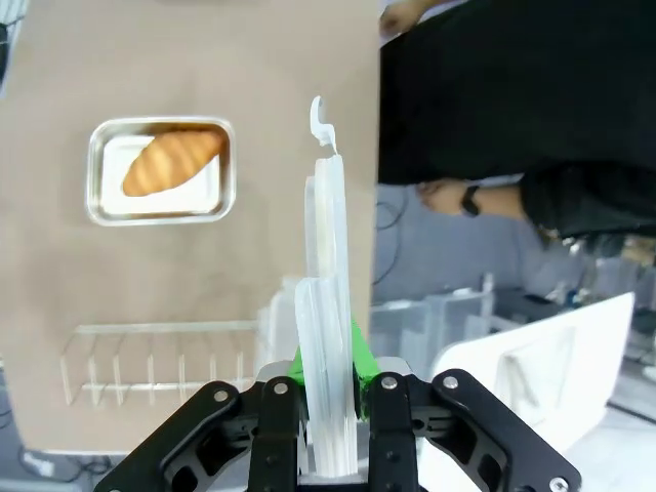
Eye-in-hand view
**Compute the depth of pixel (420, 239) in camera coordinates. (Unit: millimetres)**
I'd estimate 1723 mm.

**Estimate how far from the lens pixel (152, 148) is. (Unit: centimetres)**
41.6 cm.

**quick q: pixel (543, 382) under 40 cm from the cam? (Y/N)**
N

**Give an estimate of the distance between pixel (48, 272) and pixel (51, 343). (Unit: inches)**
Best guess: 4.1 in.

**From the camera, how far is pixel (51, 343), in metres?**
Close to 0.416 m.

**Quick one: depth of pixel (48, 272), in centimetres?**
Its depth is about 41.0 cm.

